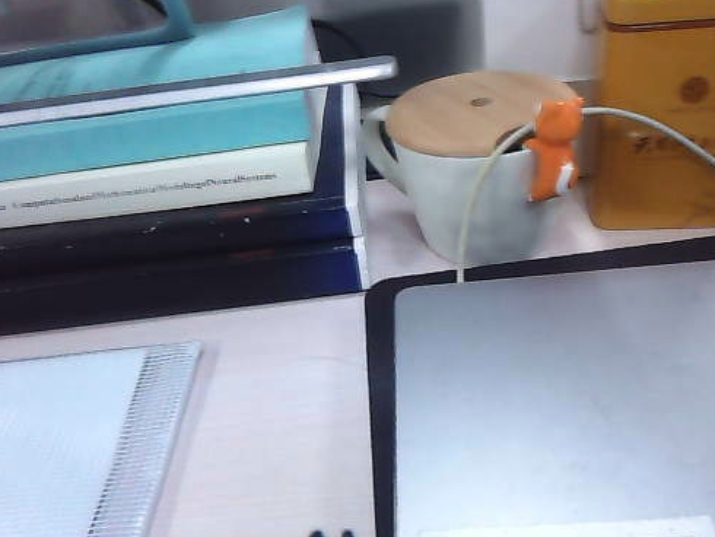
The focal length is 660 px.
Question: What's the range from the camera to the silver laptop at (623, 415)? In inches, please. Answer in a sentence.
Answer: From the lens, the silver laptop at (623, 415) is about 9.3 inches away.

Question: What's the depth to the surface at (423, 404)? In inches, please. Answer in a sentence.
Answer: From the look of it, the surface at (423, 404) is 10.0 inches from the camera.

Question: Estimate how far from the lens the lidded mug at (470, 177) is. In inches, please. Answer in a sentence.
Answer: Looking through the camera, the lidded mug at (470, 177) is about 12.9 inches away.

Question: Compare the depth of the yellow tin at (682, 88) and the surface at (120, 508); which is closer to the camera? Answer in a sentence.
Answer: Of the yellow tin at (682, 88) and the surface at (120, 508), the lower depth value goes to the surface at (120, 508).

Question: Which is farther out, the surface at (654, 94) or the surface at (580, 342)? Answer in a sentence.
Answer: Between the surface at (654, 94) and the surface at (580, 342), the one lying at greater depth is the surface at (654, 94).

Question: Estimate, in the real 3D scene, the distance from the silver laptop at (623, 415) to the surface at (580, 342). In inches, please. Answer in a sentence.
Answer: The distance separating the silver laptop at (623, 415) and the surface at (580, 342) is roughly 1.6 inches.

